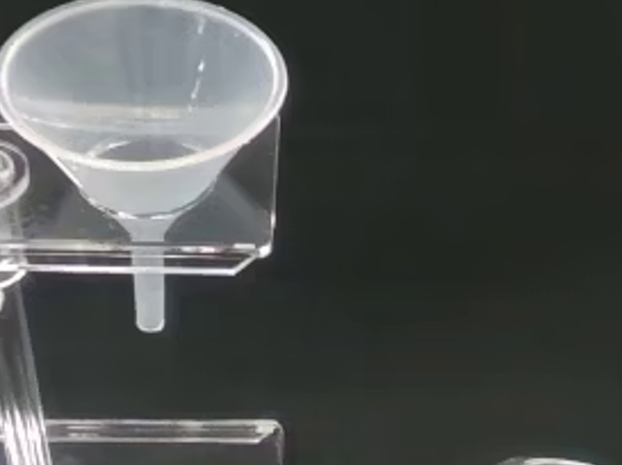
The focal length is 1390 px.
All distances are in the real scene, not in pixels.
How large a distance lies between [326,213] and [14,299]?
10.32 inches

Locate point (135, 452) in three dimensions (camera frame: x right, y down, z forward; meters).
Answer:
(-0.075, 0.095, 0.602)

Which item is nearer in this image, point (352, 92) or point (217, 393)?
point (217, 393)

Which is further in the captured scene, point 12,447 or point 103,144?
point 12,447

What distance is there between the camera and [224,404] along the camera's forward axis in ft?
2.05

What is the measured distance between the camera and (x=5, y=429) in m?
0.53

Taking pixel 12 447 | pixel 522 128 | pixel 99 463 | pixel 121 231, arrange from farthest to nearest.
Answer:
1. pixel 522 128
2. pixel 99 463
3. pixel 12 447
4. pixel 121 231

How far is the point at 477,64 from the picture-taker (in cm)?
82.8

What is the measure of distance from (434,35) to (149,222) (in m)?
0.45

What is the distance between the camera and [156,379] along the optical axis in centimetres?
63.6

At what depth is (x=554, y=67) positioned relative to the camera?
0.83 metres

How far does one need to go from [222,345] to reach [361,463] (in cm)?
9.5

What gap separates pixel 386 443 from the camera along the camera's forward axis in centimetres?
60.9

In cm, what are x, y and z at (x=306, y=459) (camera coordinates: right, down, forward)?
(-0.2, 9.8, 60.2)

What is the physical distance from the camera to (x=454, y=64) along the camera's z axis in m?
0.83

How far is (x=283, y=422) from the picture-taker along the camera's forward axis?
2.027 ft

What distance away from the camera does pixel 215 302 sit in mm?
675

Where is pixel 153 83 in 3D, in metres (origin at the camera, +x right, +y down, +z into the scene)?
(-0.052, -0.050, 0.463)

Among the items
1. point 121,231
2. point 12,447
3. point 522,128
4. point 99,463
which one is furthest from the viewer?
point 522,128

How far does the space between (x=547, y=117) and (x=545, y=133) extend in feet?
0.05

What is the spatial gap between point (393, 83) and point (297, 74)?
0.06 m

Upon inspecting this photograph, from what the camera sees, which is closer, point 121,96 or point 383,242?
point 121,96

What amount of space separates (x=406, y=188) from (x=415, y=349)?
120 mm
